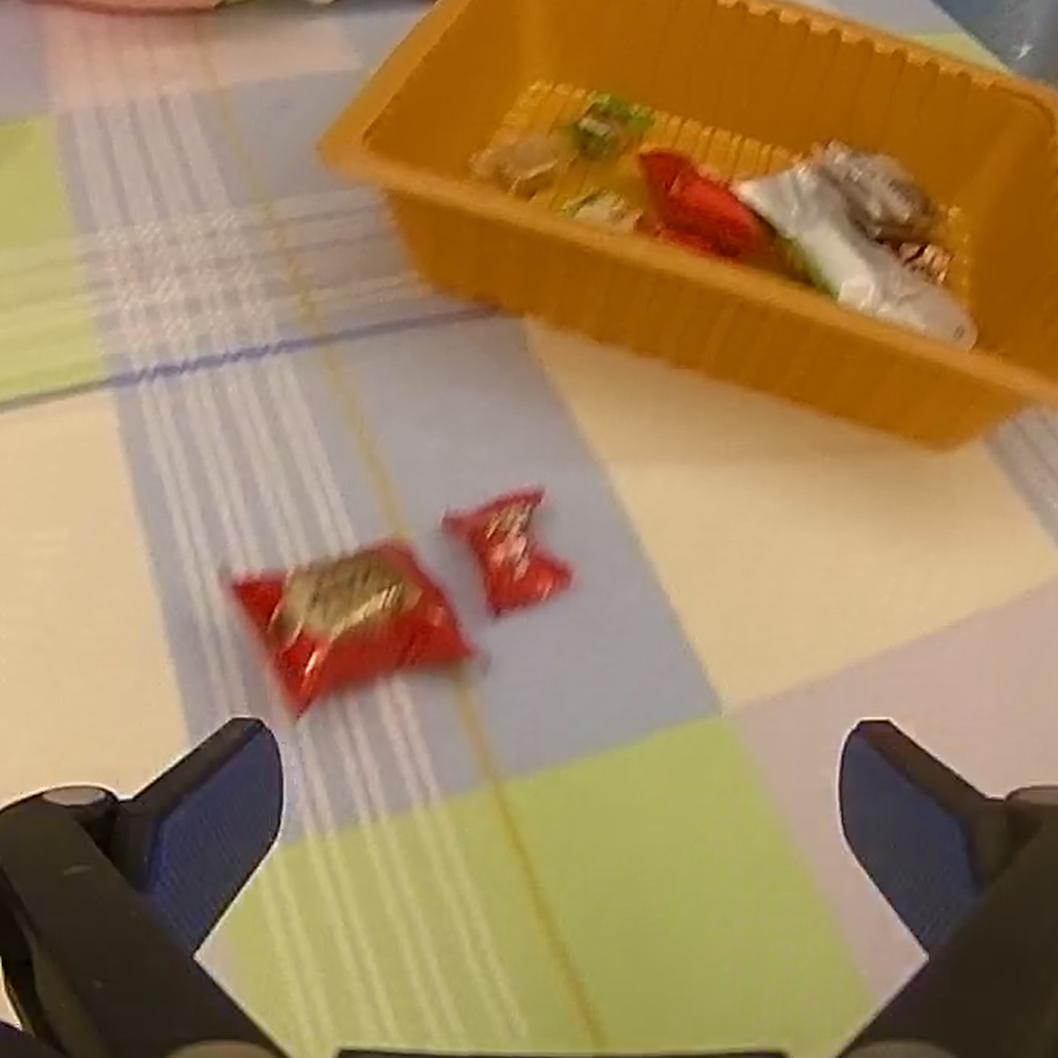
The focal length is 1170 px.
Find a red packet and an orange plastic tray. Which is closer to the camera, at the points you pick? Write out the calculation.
Red packet: at (346, 621), depth: about 29.6 cm
Orange plastic tray: at (744, 80), depth: about 51.1 cm
Comparison: 29.6 < 51.1
Answer: red packet
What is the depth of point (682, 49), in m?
0.51
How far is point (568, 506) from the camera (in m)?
0.37
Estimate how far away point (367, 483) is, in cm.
36.8
